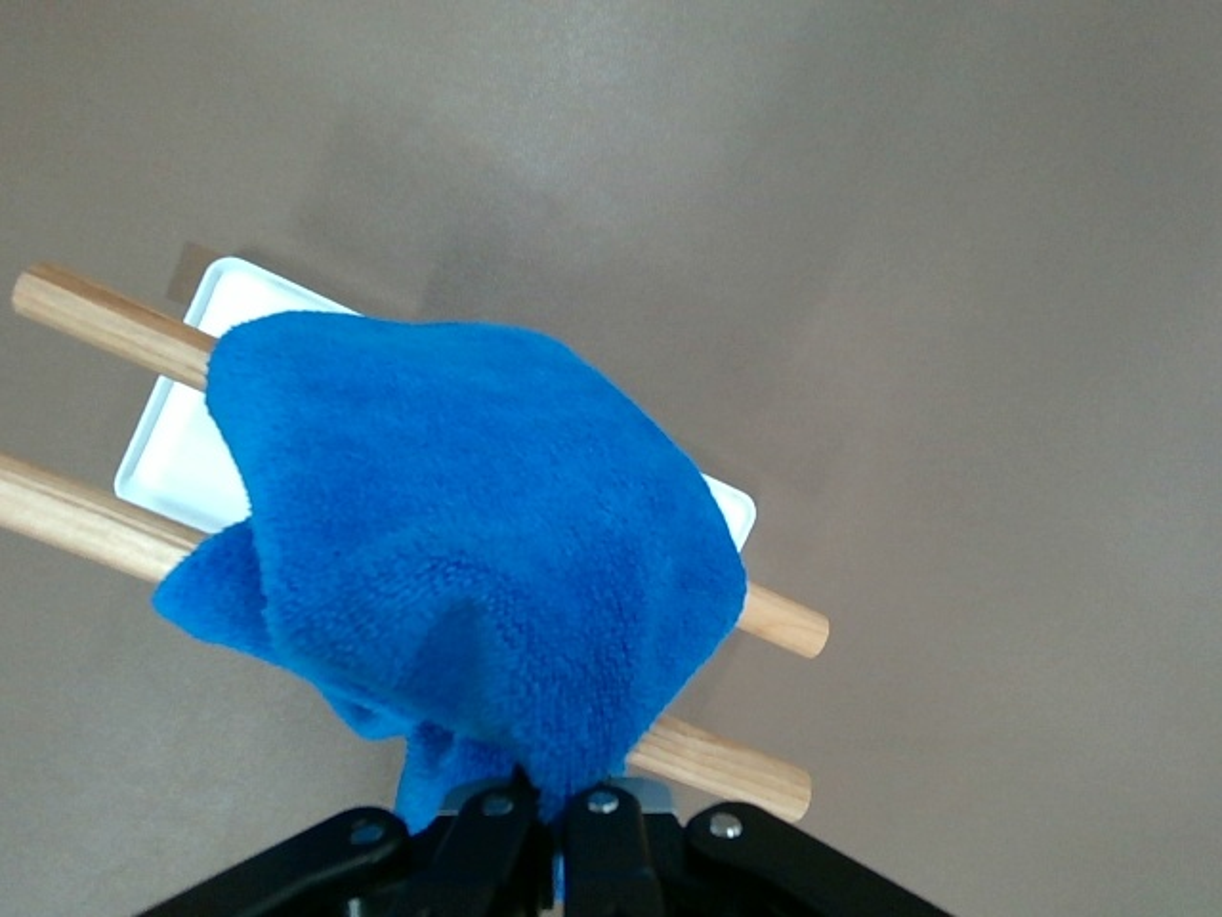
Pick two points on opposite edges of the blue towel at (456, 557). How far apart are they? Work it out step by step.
True size ≈ 13.4 cm
Endpoints: (214, 353), (652, 723)
Size in the image = √((652 − 214)² + (723 − 353)²) = 573 px
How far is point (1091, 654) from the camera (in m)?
0.365
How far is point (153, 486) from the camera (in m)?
0.288
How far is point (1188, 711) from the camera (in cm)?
37.8
